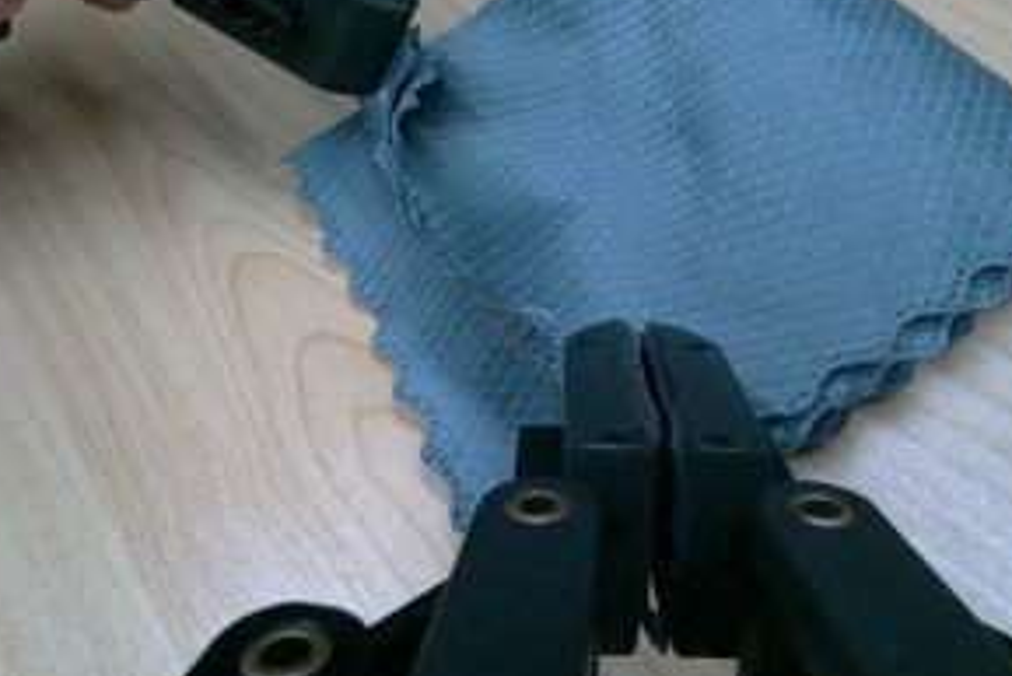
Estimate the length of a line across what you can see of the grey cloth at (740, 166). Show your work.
True size ≈ 10.5 cm
Opposite edges: (399, 371), (946, 44)
Apparent size = √((946 - 399)² + (371 - 44)²) = 637 px
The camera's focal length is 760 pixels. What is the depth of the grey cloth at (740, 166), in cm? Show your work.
Distance = focal length · true size / apparent size = 760 · 10.5 / 637 = 12.5 cm
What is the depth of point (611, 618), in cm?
7.8
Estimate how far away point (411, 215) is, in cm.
14.2
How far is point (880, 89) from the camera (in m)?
0.12
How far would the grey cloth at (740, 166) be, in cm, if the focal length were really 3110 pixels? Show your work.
Distance = focal length · true size / apparent size = 3110 · 10.5 / 637 = 51.3 cm
